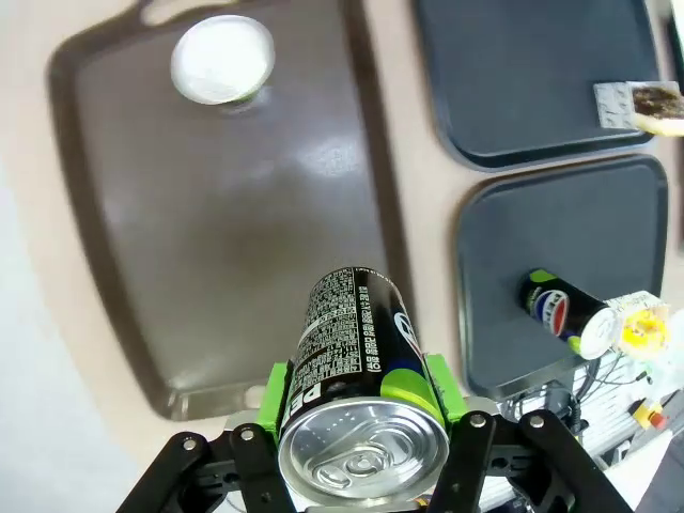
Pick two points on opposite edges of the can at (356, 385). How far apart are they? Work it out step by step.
True size ~ 4.5 cm
Edges: (289, 384), (433, 388)
Size in the image = sqrt((433 - 289)**2 + (388 - 384)**2) = 144 px
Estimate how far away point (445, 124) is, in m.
0.328
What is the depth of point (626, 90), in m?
0.293
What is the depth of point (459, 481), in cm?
7.9
